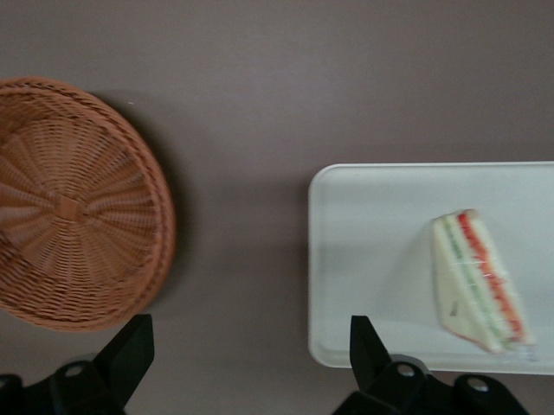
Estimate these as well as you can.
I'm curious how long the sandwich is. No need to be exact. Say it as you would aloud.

Fifteen centimetres

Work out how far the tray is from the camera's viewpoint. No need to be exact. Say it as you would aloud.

Forty-one centimetres

